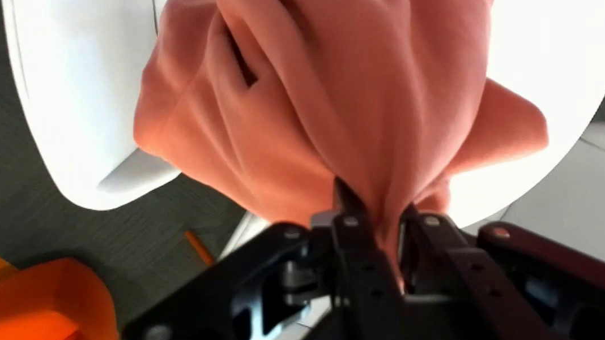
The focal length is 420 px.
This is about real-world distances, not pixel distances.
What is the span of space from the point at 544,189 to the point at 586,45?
1.870ft

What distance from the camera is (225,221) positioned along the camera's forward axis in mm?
1794

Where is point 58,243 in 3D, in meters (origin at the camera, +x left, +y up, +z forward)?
(0.964, -0.291, 1.622)

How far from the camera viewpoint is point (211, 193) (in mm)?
1714

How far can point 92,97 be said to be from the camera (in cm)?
75.6

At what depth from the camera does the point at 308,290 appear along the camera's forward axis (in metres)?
0.124

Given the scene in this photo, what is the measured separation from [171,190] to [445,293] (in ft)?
5.482

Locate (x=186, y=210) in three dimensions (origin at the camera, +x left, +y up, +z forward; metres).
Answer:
(0.486, -0.168, 1.730)

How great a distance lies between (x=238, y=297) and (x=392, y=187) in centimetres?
7.6

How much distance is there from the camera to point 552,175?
1.401 metres

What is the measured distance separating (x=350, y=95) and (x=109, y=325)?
1747 millimetres

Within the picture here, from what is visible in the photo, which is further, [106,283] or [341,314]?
[106,283]

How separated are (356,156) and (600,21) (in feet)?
3.634

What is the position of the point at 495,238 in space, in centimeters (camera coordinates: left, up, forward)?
(-5.4, -1.9, 11.9)

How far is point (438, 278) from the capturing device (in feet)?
0.344

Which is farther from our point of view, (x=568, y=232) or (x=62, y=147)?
(x=568, y=232)

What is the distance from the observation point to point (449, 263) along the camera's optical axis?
10.1cm

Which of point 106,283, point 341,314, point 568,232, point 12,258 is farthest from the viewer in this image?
point 106,283

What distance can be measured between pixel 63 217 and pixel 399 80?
1729 millimetres

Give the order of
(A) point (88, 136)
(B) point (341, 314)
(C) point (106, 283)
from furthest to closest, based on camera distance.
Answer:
(C) point (106, 283)
(A) point (88, 136)
(B) point (341, 314)

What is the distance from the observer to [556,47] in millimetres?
971

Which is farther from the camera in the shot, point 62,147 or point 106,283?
point 106,283

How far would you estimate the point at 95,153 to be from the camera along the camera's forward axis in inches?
31.02
